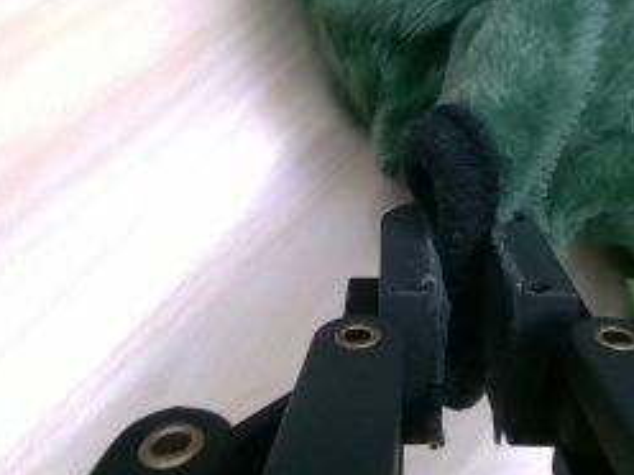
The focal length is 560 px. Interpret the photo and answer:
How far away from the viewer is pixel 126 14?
6.73 inches

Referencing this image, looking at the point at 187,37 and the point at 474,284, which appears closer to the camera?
the point at 474,284

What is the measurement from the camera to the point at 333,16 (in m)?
0.13

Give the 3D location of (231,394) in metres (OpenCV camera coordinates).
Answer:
(-0.020, 0.037, 0.138)

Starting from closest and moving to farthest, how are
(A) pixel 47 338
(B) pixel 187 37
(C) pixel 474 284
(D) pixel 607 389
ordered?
1. (D) pixel 607 389
2. (C) pixel 474 284
3. (A) pixel 47 338
4. (B) pixel 187 37

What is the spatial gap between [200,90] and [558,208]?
0.345ft

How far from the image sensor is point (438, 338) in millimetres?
78

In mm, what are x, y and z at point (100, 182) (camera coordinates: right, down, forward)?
(-55, -14, 153)

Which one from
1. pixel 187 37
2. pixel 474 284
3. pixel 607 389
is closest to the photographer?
pixel 607 389

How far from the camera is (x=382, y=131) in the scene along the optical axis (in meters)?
0.13

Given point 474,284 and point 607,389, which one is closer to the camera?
point 607,389

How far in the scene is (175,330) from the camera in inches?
5.59

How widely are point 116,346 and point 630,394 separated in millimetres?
117

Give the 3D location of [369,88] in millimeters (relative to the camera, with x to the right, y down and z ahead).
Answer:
(13, -37, 136)

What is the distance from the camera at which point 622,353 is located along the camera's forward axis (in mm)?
62

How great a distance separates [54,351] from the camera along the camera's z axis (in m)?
0.14

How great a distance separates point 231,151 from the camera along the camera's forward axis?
0.520 feet

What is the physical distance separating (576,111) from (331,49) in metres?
0.08

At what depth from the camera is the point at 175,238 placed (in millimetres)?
149

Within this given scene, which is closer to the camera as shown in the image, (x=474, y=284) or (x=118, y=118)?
(x=474, y=284)

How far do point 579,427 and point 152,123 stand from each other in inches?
5.26

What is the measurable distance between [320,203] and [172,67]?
59 mm
